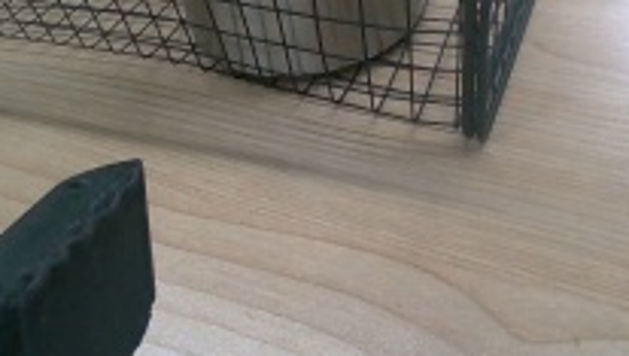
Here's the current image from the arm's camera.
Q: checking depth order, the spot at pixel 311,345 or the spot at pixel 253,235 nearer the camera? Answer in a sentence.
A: It's the spot at pixel 311,345.
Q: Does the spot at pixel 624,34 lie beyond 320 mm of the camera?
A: no
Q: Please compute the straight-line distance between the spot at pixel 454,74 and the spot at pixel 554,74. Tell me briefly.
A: Best guess: 32 mm.
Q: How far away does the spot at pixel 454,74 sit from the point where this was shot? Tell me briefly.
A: 214 mm from the camera.
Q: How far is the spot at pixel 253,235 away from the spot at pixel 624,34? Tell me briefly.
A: Straight line: 140 mm.
